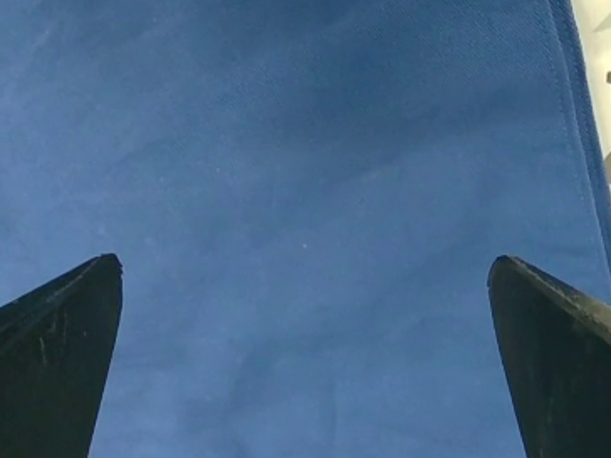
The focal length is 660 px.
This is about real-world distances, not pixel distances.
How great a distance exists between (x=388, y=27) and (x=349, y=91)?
0.021m

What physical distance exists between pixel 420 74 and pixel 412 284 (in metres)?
0.078

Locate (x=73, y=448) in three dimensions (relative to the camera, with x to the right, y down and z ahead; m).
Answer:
(-0.042, 0.040, 0.122)

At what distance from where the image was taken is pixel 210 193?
0.204 meters

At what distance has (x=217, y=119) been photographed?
0.187 metres

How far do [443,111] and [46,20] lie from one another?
10.9cm

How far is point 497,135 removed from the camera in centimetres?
18.3

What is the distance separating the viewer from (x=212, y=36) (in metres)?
0.171

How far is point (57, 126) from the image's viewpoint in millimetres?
194

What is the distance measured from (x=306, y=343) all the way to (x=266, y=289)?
0.108ft

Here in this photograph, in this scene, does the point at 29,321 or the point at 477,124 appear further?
the point at 477,124

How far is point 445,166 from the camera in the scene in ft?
0.627

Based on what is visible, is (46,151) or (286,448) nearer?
(46,151)

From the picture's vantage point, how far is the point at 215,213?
20.8 cm

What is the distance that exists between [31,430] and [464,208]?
137mm

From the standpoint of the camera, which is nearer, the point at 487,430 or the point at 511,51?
the point at 511,51

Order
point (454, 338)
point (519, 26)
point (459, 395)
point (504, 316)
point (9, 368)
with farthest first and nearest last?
point (459, 395)
point (454, 338)
point (519, 26)
point (504, 316)
point (9, 368)

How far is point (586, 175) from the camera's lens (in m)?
0.185

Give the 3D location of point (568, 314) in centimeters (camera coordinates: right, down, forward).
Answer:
(4.2, 1.4, 10.6)

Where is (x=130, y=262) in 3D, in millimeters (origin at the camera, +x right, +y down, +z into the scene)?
(-59, 11, 224)

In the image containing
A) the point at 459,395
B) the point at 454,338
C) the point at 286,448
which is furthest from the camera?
the point at 286,448

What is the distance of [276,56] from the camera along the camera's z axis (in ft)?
0.567

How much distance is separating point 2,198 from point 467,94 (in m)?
0.149
